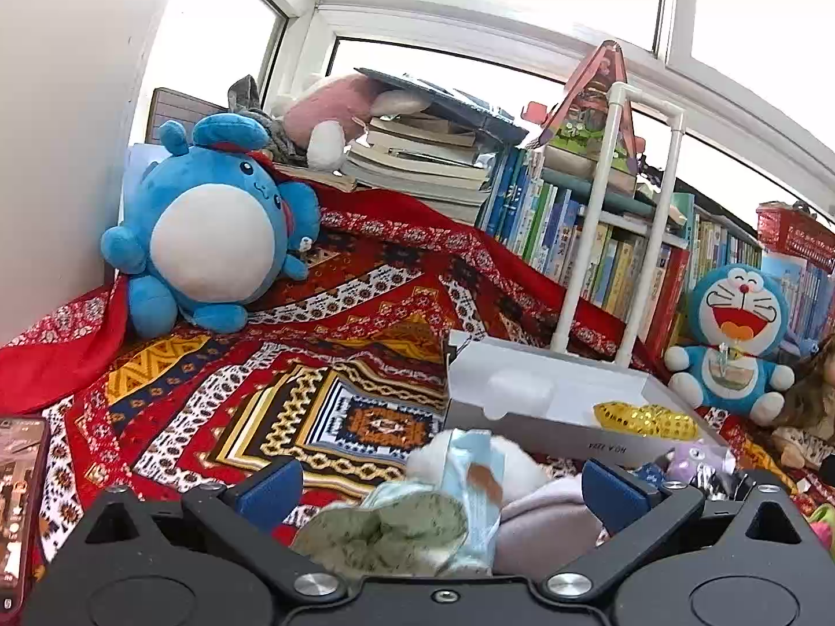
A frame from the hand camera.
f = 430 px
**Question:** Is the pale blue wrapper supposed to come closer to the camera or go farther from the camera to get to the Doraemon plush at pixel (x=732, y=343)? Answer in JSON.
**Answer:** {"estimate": "farther"}

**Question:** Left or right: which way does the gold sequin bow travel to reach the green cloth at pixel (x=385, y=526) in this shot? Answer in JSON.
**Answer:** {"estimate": "left"}

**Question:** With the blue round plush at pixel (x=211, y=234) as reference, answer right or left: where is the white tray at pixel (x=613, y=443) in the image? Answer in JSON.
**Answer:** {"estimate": "right"}

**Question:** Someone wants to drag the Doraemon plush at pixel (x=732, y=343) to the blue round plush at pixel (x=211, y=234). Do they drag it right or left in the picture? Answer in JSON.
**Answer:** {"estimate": "left"}

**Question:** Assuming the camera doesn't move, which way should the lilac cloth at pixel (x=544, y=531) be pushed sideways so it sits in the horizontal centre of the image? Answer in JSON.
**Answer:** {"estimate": "left"}

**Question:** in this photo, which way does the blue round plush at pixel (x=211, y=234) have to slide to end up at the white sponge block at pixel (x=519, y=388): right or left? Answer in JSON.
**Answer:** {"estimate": "right"}

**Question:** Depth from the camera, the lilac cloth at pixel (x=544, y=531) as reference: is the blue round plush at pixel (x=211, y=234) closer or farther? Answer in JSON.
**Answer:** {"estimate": "farther"}

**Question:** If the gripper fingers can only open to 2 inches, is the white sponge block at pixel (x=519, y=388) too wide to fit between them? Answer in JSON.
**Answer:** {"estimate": true}

